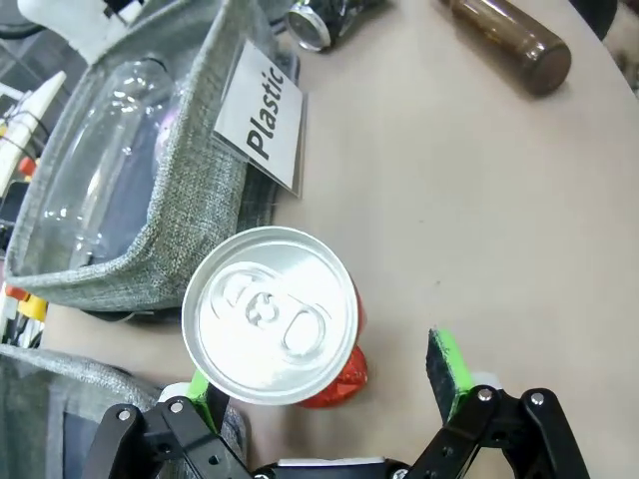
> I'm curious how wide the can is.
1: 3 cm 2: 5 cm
2
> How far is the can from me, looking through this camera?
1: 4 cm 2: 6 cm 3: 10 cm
3
